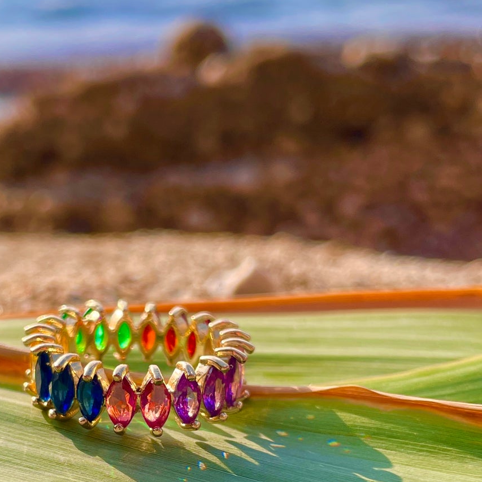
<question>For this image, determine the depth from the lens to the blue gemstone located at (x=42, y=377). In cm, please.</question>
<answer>11.0 cm</answer>
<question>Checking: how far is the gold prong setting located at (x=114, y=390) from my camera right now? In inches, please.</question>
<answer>4.4 in</answer>
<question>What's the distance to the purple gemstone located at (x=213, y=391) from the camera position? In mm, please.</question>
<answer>112 mm</answer>
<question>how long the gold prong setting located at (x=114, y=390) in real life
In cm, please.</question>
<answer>2.0 cm</answer>
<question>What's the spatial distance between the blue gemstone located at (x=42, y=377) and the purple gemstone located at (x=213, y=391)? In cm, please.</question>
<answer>1.6 cm</answer>
